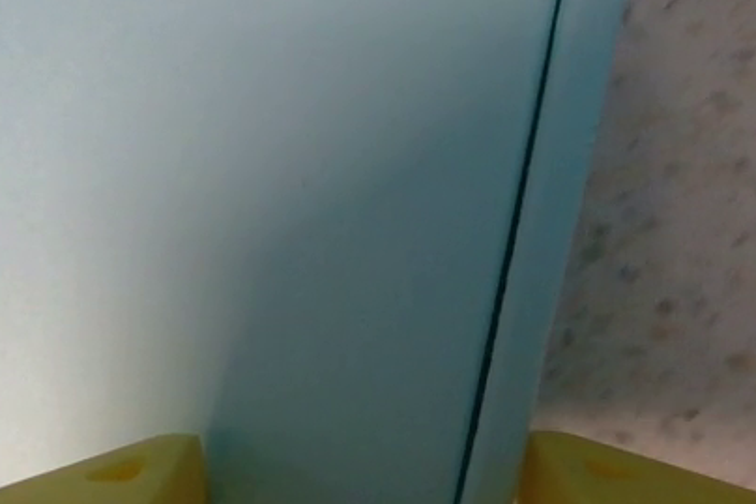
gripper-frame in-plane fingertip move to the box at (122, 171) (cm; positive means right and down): [-3, -3]
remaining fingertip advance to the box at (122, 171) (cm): 2
